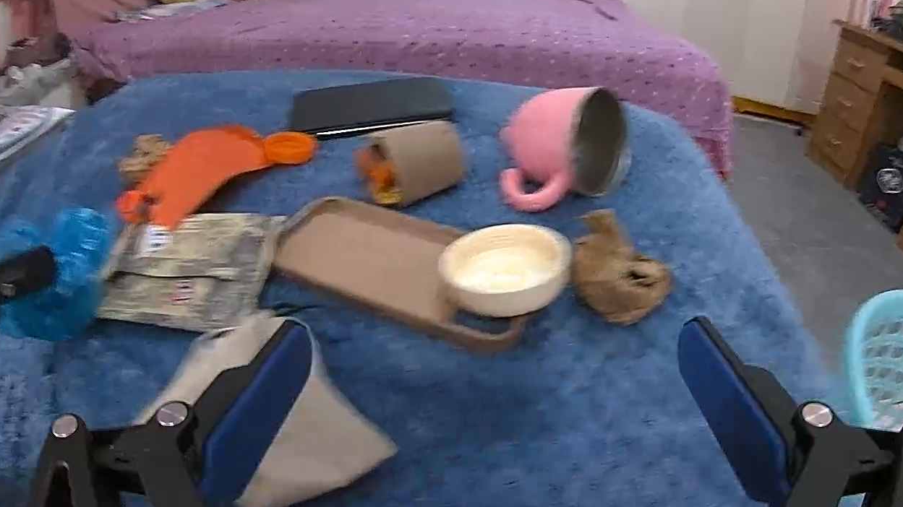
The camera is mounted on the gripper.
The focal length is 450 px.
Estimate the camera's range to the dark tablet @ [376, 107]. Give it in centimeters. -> about 39.3 cm
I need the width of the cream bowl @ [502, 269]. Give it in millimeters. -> about 62 mm
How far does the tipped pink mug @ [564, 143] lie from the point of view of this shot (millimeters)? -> about 279 mm
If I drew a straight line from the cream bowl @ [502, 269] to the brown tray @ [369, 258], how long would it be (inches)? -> about 3.1 in
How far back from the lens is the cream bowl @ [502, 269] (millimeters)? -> about 210 mm
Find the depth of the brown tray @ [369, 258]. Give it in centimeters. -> about 23.8 cm
